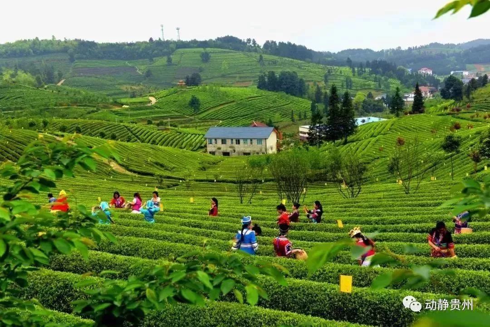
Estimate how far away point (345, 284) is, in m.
7.754
